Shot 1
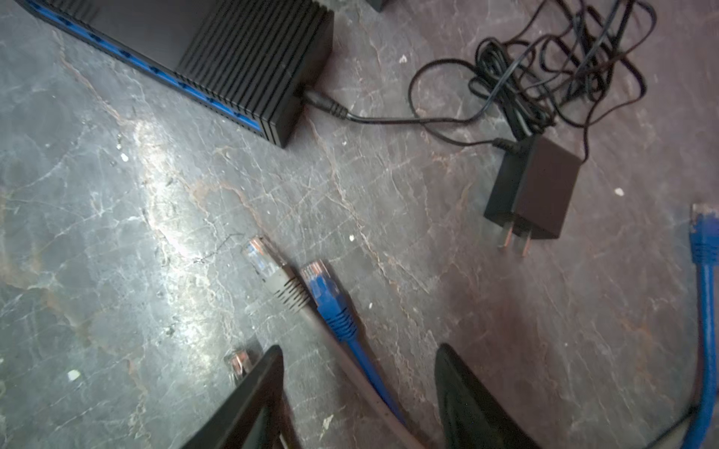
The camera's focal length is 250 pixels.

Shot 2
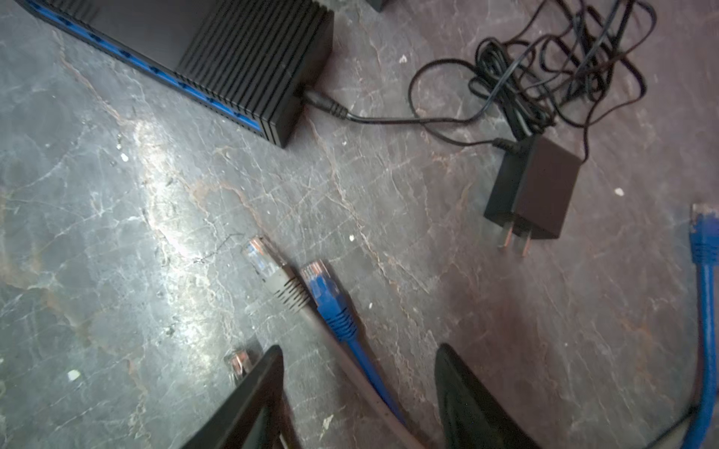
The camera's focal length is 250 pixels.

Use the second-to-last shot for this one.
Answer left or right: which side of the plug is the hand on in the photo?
Left.

